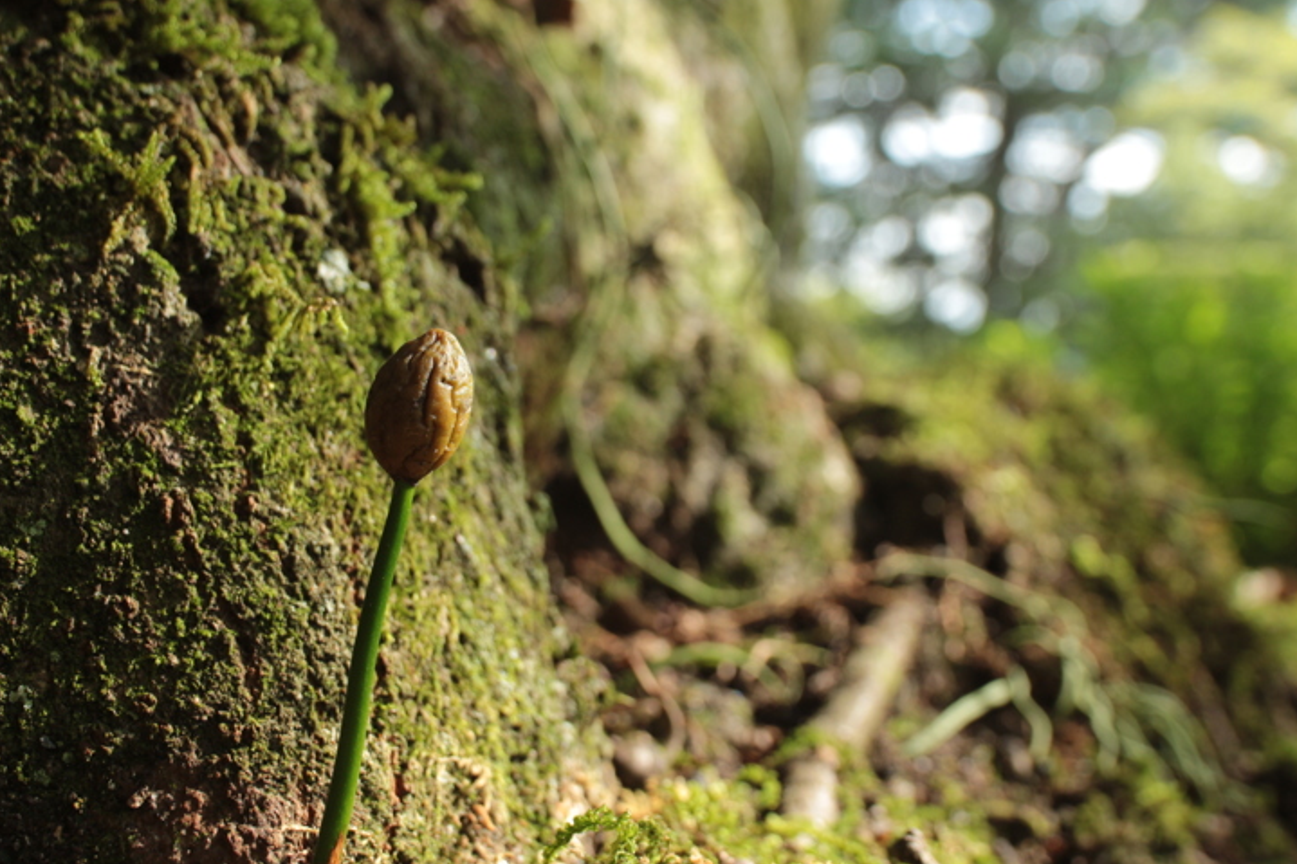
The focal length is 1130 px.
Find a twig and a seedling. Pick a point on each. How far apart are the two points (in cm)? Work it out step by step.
Twig: at (855, 707), depth ~ 16.9 cm
Seedling: at (406, 450), depth ~ 8.9 cm
Difference in the image plane ~ 6.5 cm
Depth difference = 16.9 - 8.9 = 8.0 cm
Straight-line distance = sqrt(difference in the image plane**2 + depth difference**2) = sqrt(6.5**2 + 8.0**2) = 10.3 cm
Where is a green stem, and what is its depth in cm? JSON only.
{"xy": [352, 722], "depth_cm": 9.1}
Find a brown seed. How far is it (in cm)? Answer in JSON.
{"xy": [419, 406], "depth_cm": 8.9}
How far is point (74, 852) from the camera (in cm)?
9.8
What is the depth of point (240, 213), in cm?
12.0
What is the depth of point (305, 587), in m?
0.11
